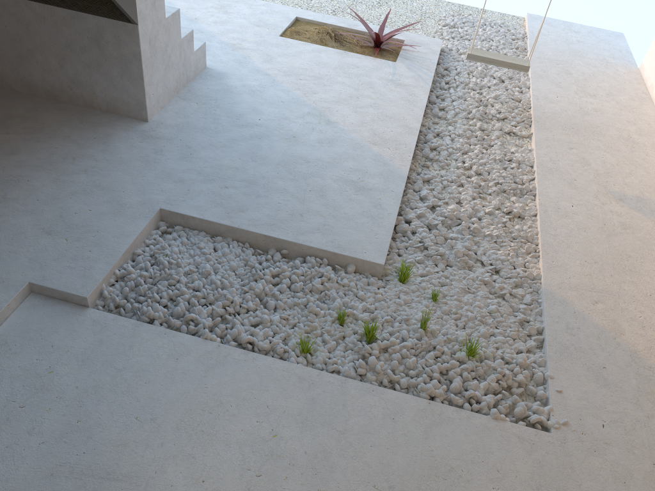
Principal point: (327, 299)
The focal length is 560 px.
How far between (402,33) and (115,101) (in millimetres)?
2914

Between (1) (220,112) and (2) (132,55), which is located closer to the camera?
(2) (132,55)

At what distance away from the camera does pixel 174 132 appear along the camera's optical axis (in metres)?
3.47

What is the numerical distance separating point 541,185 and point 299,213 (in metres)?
1.71

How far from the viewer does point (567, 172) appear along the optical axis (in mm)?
3855

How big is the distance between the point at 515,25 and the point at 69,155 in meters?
5.09

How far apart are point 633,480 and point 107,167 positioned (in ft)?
9.68

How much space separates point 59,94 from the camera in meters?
3.53

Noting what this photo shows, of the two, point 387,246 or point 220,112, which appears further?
point 220,112

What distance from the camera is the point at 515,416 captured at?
2.36 m

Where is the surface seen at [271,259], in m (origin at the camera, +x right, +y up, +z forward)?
(-0.28, 0.20, 2.87)

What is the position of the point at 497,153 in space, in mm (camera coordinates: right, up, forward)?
(1193, 1020, 3967)

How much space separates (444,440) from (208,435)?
90cm

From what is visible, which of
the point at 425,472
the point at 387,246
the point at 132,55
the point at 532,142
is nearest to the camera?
the point at 425,472

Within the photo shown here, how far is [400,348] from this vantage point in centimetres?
252

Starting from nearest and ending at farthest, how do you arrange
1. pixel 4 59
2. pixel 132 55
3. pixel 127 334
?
pixel 127 334
pixel 132 55
pixel 4 59

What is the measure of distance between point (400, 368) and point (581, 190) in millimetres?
2098

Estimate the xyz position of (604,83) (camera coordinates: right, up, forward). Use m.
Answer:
(2.51, 1.95, 5.11)

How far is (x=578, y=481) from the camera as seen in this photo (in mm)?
2151

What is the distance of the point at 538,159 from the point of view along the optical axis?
155 inches

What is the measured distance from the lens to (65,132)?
3.32m

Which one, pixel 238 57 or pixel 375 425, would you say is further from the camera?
pixel 238 57

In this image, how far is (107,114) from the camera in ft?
11.5
